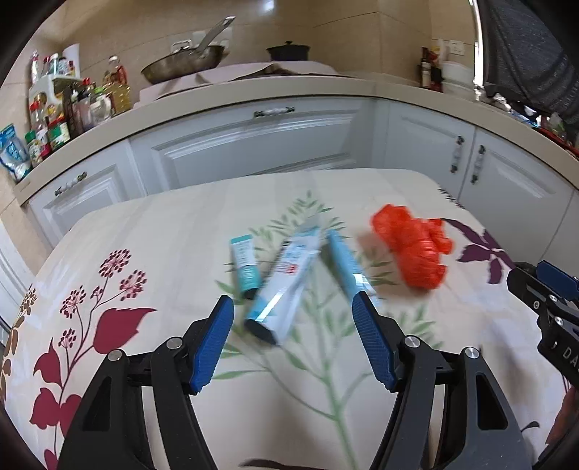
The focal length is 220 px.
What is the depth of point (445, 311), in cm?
15.2
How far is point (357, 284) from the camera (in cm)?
17.5
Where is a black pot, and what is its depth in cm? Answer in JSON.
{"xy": [286, 54], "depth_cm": 64.6}
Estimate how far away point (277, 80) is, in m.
0.472
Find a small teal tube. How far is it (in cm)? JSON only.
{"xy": [242, 245], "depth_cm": 22.6}
